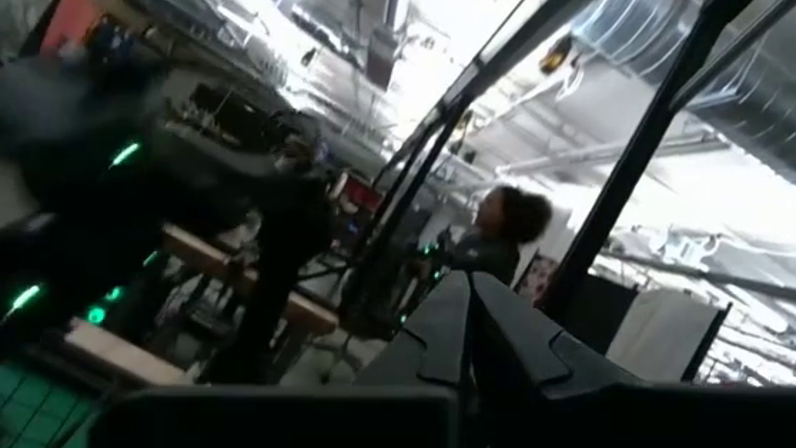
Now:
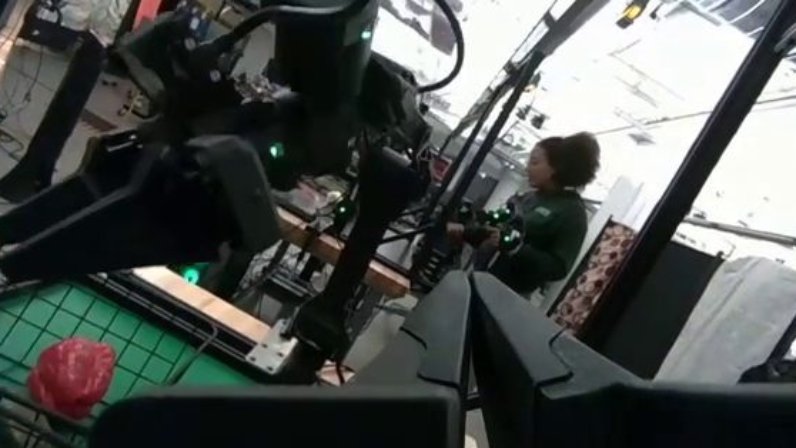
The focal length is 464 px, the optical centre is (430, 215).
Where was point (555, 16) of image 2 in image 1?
[484, 60]
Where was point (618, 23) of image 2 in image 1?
[542, 69]
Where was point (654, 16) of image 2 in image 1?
[573, 65]
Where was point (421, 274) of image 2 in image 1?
[351, 310]
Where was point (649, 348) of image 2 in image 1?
hidden
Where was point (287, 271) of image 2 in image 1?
[208, 308]
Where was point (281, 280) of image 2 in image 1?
[201, 317]
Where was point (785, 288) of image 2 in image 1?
[690, 319]
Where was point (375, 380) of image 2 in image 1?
on the gripper
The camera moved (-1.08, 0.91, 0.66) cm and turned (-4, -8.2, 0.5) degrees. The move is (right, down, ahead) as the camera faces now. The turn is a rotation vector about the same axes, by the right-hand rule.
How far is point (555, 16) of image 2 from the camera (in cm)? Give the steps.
In image 1: (484, 60)
Lens distortion: small
Corrected for the turn = (484, 60) rotated by (4, 8.2, -0.5) degrees = (554, 17)
Parallax in x = 554 - 555 = -1 px, too small to triangulate
Estimated depth ~ 268.6 cm
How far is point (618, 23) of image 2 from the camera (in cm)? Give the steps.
In image 1: (542, 69)
Lens distortion: small
Corrected for the turn = (542, 69) rotated by (4, 8.2, -0.5) degrees = (618, 23)
Parallax in x = 618 - 618 = 0 px, too small to triangulate
Estimated depth ~ 355.3 cm
